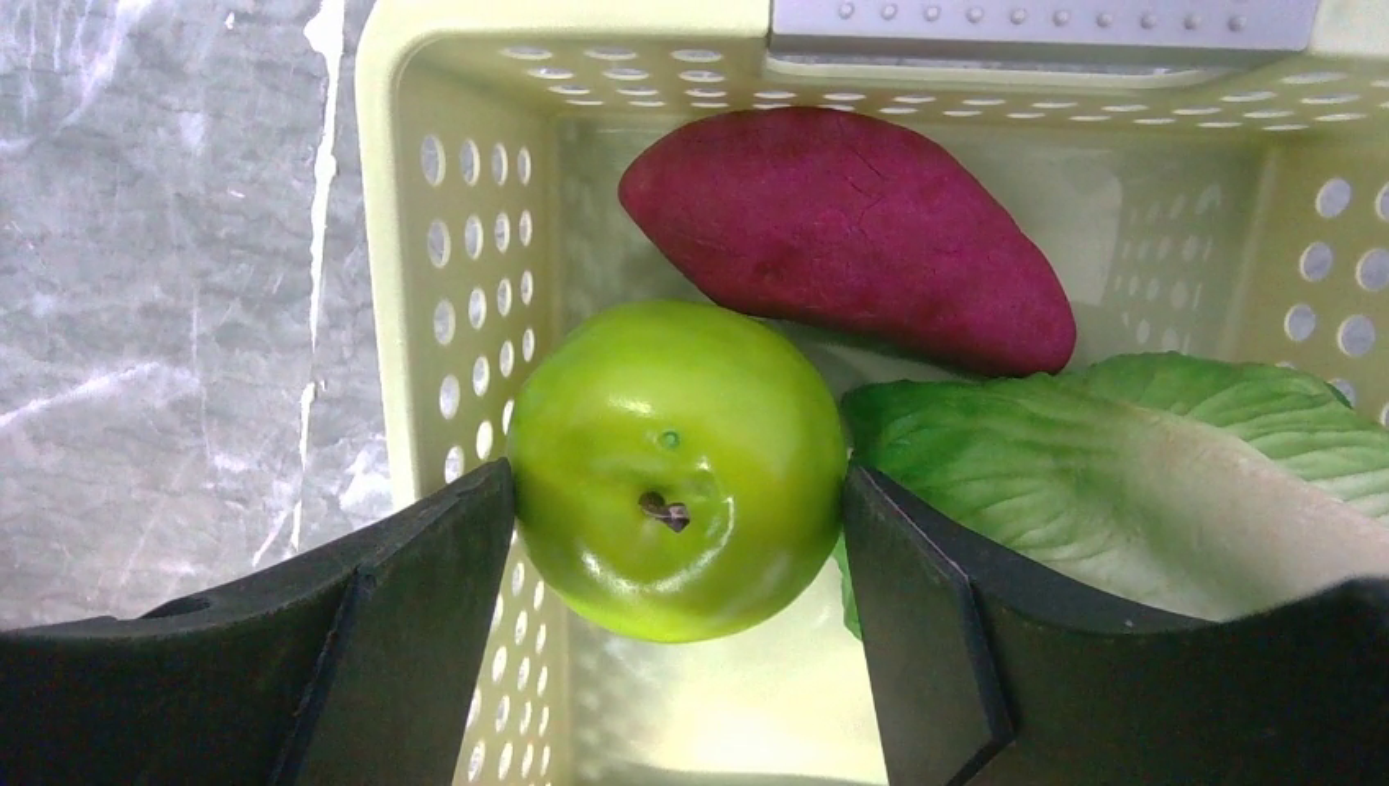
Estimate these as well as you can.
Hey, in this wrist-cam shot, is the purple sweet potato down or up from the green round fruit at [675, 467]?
up
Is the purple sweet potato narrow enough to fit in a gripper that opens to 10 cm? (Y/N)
Y
